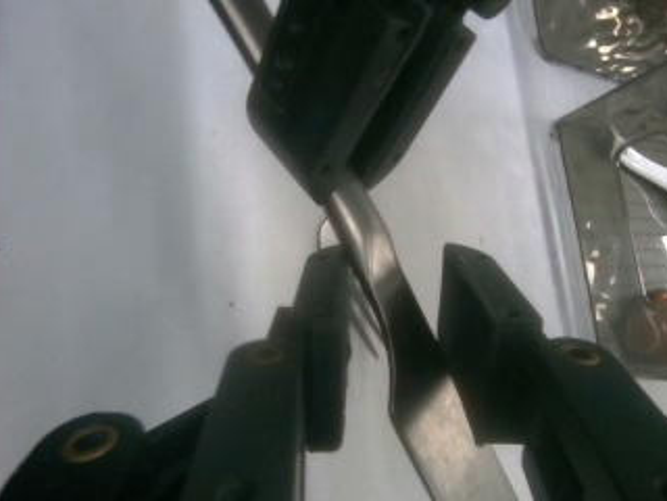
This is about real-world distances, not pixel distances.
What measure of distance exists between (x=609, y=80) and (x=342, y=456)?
29.6 centimetres

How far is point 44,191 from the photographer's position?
143 millimetres

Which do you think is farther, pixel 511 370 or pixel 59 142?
pixel 59 142

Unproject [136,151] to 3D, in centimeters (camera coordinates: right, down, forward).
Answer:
(-6.7, -3.4, 15.7)

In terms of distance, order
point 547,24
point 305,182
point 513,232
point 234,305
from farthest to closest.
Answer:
point 547,24, point 513,232, point 234,305, point 305,182

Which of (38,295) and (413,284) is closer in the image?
(38,295)

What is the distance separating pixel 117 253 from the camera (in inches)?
5.82

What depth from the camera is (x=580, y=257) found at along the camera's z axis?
0.243 metres

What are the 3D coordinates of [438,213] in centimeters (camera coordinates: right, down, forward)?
(4.9, -1.7, 20.9)

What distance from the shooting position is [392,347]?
0.308 ft

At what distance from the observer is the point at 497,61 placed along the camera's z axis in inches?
9.85

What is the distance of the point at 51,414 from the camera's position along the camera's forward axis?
0.433 feet

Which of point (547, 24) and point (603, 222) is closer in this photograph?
point (603, 222)

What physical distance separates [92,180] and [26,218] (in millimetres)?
22

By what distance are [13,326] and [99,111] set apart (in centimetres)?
7.2

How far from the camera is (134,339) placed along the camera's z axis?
0.145 metres

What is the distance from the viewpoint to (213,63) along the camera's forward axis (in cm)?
17.5

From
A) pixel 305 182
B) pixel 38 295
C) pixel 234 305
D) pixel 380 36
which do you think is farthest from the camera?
pixel 234 305

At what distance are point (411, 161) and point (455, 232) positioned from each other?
3.9 cm

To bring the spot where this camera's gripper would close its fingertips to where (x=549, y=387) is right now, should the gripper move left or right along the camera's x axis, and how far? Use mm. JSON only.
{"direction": "right", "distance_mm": 17}

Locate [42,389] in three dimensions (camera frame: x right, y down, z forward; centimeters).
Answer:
(-8.3, 4.0, 13.2)

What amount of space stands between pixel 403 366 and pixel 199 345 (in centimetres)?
8.5

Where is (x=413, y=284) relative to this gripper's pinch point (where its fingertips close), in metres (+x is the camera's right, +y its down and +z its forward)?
(0.021, 0.008, 0.083)

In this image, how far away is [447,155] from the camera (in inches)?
8.62

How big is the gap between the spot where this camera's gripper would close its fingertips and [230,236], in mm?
74

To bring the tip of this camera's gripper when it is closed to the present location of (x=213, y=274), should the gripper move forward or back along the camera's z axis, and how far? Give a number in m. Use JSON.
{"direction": "forward", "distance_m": 0.047}

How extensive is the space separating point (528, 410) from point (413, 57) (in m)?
0.065
